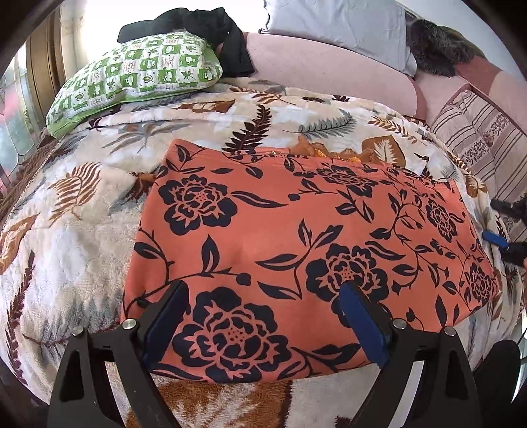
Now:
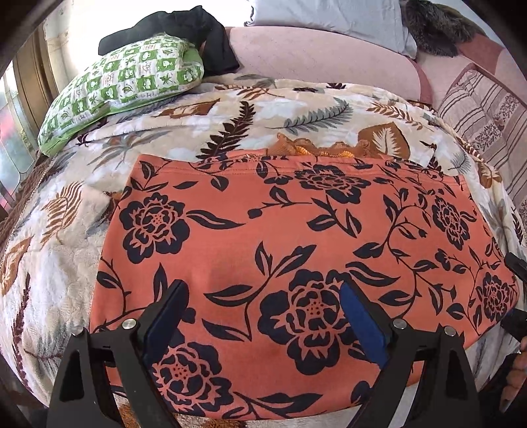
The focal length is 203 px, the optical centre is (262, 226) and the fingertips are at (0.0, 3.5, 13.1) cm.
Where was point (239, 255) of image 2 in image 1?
[285, 229]
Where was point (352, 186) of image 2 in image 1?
[364, 184]
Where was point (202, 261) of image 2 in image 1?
[252, 233]
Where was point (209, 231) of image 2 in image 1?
[256, 209]
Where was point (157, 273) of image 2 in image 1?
[205, 244]
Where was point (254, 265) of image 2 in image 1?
[297, 238]
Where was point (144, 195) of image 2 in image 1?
[181, 176]
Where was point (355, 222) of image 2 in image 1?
[370, 211]
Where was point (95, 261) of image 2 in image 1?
[123, 237]
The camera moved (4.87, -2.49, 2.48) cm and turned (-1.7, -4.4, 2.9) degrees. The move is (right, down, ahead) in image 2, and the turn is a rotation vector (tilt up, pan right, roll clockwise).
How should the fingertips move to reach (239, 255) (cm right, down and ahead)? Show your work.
Same point in image 1: (285, 229)
Lens distortion: small
Without the rotation = (285, 229) rotated by (1.7, 4.4, -2.9) degrees = (301, 221)
Shift in x = 301 - 239 = 62 px
Pixels from centre = 301 - 262 = 39 px
Depth = (focal length × move right - pixels from centre × move ahead) / shift = (203 × 4.87 - 39 × 2.48) / 62 = (988.61 - 96.72) / 62 = 891.89 / 62 = 14.4 cm
Right of the camera = (x - centre x) × depth / focal length = (239 - 262) × 14.4 / 203 = -1.6 cm
Down from the camera = (y - centre y) × depth / focal length = (255 - 226) × 14.4 / 203 = 2.1 cm
From the fingertips = (right, down, depth) - fingertips = (-1.6, 2.1, 14.4) - (0.0, 3.5, 13.1) = (-1.6, -1.4, 1.3) cm
Would closing now pinch that exact spot? no
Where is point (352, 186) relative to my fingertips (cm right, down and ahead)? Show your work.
Same point in image 1: (364, 184)
Lens distortion: too large to triangulate
Estimated depth ≈ 18.1 cm
Right of the camera ≈ 8.7 cm
Down from the camera ≈ -3.9 cm
From the fingertips = (right, down, depth) - fingertips = (8.7, -3.9, 18.1) - (0.0, 3.5, 13.1) = (8.7, -7.4, 5.0) cm
Would closing now pinch that exact spot? no
